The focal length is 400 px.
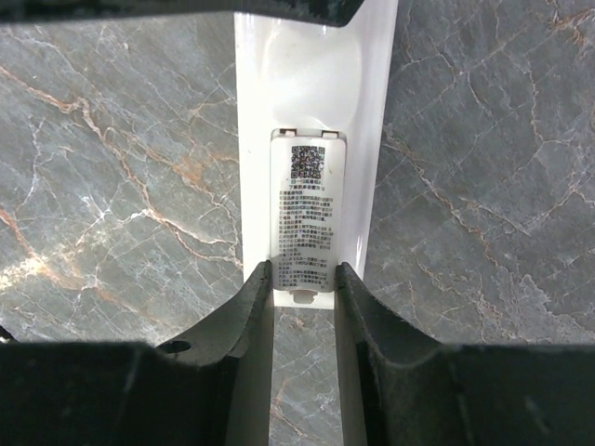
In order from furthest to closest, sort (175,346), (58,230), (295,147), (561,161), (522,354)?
(58,230), (561,161), (295,147), (175,346), (522,354)

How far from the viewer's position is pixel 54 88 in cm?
15.0

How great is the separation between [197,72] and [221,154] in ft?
0.101

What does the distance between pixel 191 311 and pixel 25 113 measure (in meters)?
0.107

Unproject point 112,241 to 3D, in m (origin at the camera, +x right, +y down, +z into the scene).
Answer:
(-0.081, 0.008, 0.179)

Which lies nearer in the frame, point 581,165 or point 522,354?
point 522,354

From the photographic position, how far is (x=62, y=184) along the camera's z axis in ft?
0.550

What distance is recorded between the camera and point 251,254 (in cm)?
16.1

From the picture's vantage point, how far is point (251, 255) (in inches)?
6.35

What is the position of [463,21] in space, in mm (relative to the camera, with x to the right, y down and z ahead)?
(55, -66, 130)

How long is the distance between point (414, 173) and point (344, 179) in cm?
3.8

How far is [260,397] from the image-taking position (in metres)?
0.096

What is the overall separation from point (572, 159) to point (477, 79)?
5.0 centimetres

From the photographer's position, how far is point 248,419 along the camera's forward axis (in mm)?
77

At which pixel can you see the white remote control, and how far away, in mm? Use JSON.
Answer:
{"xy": [308, 102], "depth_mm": 124}

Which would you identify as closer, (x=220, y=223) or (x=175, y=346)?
(x=175, y=346)

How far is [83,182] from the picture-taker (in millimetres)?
167

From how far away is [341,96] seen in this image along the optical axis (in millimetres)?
123
